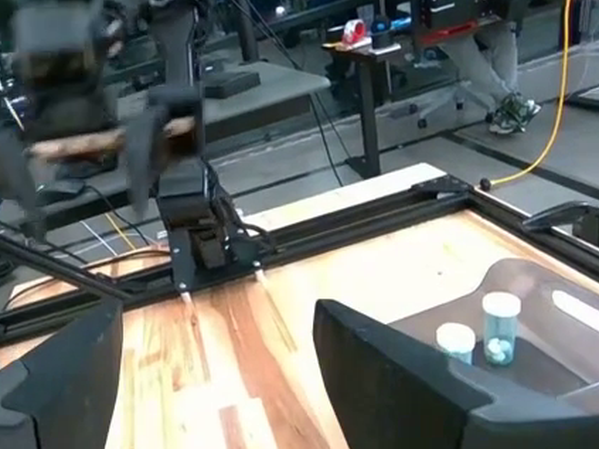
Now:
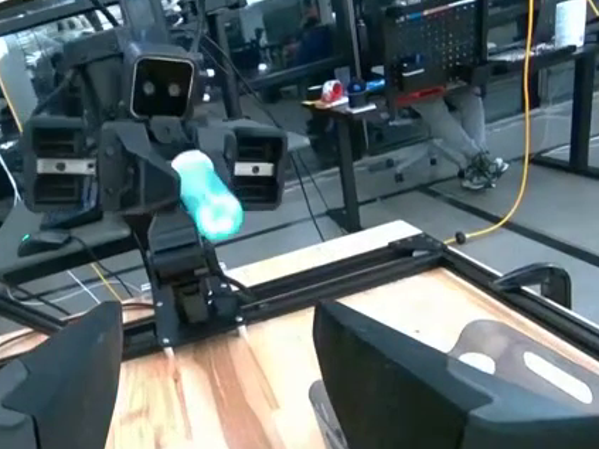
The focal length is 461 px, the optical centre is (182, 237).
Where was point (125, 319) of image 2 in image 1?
[142, 267]
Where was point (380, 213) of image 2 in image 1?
[401, 160]
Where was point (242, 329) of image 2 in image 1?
[260, 273]
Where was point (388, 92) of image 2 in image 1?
[415, 31]
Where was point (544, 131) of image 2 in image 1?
[583, 69]
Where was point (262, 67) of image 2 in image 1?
[280, 9]
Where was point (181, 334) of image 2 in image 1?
[198, 280]
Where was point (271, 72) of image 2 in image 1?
[289, 15]
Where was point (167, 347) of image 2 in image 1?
[184, 292]
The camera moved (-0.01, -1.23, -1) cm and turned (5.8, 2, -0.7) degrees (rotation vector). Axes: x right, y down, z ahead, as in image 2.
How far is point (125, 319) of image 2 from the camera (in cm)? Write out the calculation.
In image 1: (142, 267)
Lens distortion: small
With the camera's turn undone = (142, 267) rotated by (-5.8, -2, 0.7) degrees = (124, 314)
Parallax in y = 314 - 319 = -5 px, too small to triangulate
Estimated depth ≈ 73.1 cm
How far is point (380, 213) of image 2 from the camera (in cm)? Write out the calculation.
In image 1: (401, 160)
Lens distortion: small
With the camera's turn undone = (401, 160) rotated by (-5.8, -2, 0.7) degrees = (380, 211)
Parallax in y = 211 - 213 = -2 px, too small to triangulate
Estimated depth ≈ 274.0 cm
